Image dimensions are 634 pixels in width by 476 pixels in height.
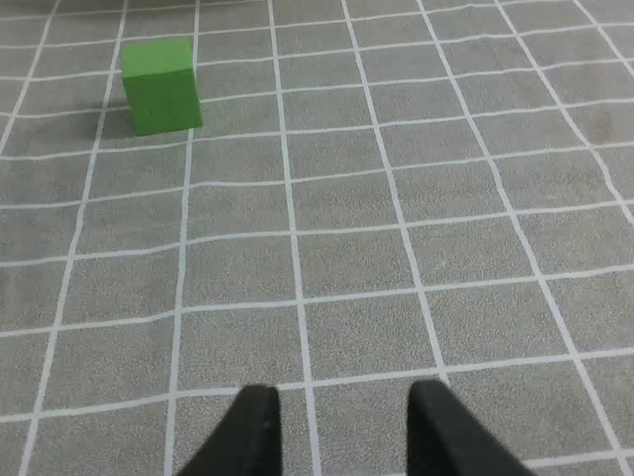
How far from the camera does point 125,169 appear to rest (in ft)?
1.220

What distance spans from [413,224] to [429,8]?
214mm

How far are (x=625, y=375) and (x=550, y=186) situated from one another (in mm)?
109

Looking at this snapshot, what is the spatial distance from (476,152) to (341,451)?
18.0cm

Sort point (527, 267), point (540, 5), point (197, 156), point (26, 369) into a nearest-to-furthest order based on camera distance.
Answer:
point (26, 369)
point (527, 267)
point (197, 156)
point (540, 5)

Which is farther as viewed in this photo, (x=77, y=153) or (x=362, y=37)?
(x=362, y=37)

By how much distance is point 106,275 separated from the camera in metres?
0.316

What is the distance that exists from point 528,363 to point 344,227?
10.1 cm

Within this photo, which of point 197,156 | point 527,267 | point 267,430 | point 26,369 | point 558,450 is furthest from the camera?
point 197,156

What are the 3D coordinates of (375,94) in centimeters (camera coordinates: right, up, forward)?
(3.3, 7.9, 41.2)

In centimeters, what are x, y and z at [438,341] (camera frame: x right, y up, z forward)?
(4.6, -3.9, 28.2)

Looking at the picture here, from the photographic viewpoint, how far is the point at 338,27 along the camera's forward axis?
1.548 ft

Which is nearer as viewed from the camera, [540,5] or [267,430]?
[267,430]

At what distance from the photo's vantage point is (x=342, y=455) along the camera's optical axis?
9.74 inches

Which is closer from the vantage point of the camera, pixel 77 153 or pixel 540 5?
pixel 77 153

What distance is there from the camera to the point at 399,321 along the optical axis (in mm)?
290

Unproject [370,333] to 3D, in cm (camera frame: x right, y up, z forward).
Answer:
(2.1, -3.7, 28.6)

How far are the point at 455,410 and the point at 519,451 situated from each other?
158 mm

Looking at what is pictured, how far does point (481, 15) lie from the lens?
1.567ft

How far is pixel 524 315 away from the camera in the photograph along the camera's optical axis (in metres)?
0.290

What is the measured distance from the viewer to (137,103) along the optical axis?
1.244ft

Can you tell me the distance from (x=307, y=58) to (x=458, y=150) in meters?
0.124

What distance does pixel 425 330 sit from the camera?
0.940 ft
